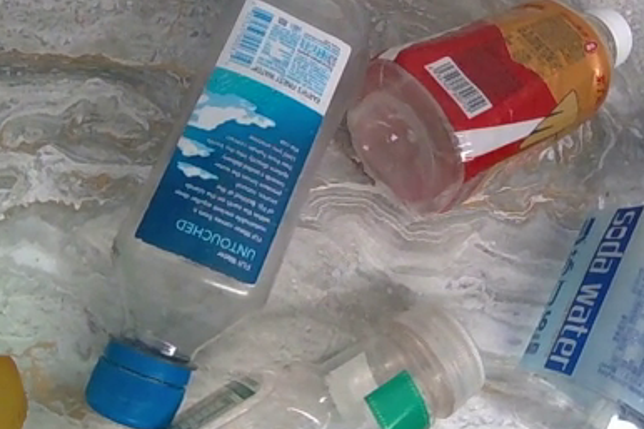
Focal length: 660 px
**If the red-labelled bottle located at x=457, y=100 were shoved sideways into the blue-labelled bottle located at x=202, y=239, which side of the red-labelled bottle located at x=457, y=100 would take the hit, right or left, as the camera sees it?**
left

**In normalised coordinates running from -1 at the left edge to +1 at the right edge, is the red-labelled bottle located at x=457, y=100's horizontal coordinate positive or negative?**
positive

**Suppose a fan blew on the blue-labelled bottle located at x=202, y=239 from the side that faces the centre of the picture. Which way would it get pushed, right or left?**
left

